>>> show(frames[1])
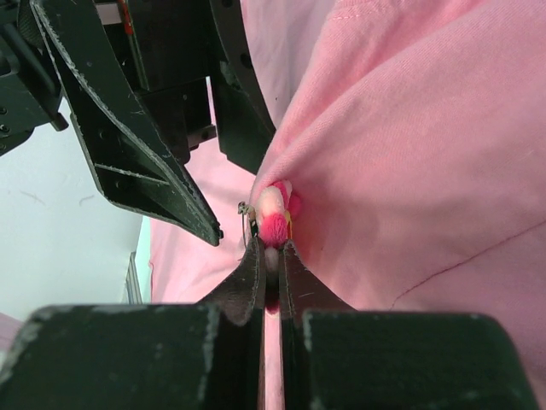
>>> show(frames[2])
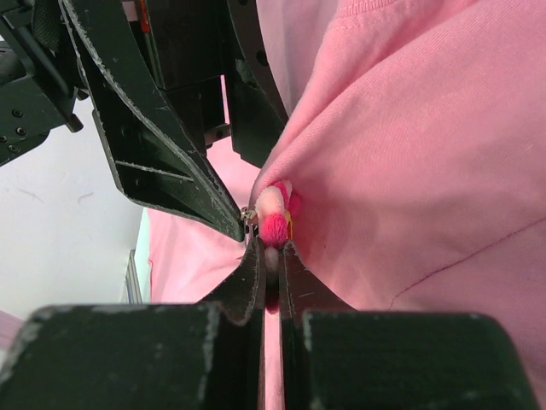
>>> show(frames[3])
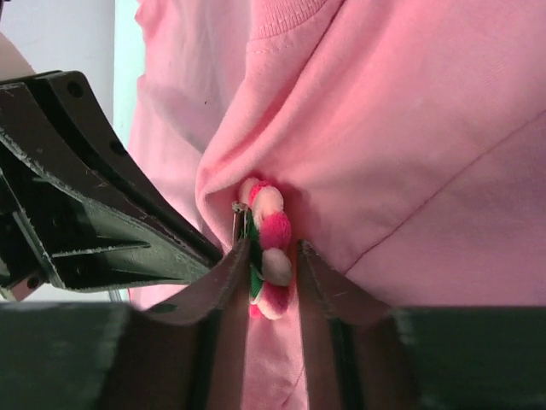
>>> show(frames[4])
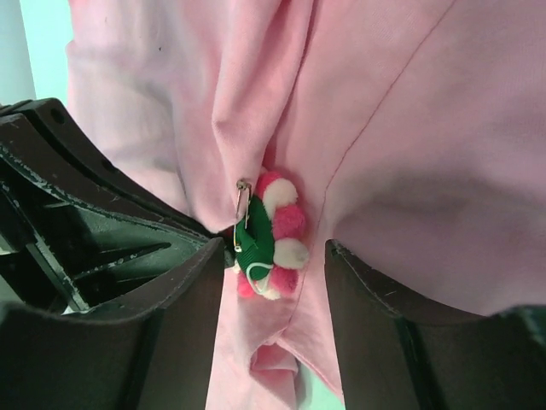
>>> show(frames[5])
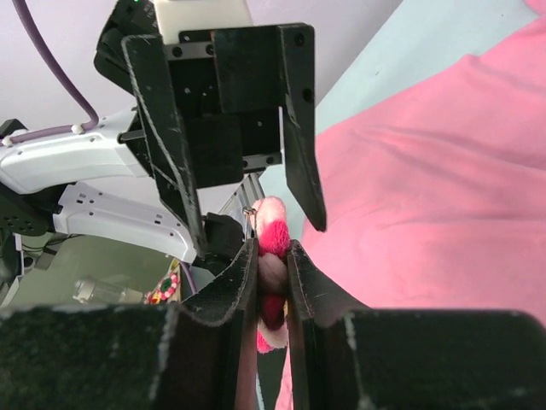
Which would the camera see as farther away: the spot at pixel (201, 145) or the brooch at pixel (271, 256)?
spot at pixel (201, 145)
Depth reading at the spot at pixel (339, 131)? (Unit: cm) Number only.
61.5
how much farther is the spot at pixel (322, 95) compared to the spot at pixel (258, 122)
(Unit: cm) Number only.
51.9
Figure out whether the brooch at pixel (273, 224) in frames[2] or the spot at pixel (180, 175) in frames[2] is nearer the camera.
brooch at pixel (273, 224) in frames[2]
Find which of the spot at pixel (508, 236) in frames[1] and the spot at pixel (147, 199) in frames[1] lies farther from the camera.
spot at pixel (147, 199) in frames[1]
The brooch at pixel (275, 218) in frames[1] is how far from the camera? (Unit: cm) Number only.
14.2
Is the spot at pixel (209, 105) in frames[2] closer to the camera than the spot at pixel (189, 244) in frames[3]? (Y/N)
N
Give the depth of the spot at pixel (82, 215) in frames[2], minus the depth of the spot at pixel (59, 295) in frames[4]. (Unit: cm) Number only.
54.7
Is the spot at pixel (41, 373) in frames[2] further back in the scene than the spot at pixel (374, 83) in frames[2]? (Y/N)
N
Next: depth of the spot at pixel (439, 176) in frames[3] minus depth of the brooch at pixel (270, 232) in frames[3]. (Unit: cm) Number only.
-4.1
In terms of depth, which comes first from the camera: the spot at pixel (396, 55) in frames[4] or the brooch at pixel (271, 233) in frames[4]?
spot at pixel (396, 55) in frames[4]
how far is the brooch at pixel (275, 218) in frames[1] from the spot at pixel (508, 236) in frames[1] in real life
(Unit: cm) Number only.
8.5
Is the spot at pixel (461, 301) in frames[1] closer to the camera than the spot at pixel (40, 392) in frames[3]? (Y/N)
N
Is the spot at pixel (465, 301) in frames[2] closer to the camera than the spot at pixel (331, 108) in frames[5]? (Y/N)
Y
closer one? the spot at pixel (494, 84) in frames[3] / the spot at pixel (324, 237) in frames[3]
spot at pixel (494, 84) in frames[3]
